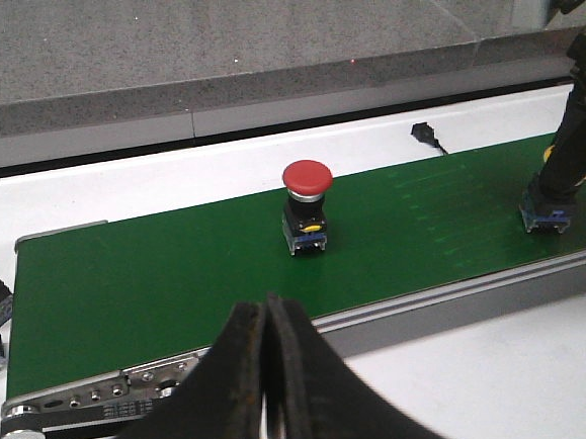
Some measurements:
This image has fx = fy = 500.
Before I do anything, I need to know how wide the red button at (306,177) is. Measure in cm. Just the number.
3.7
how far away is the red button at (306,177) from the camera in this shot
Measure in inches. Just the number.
14.6
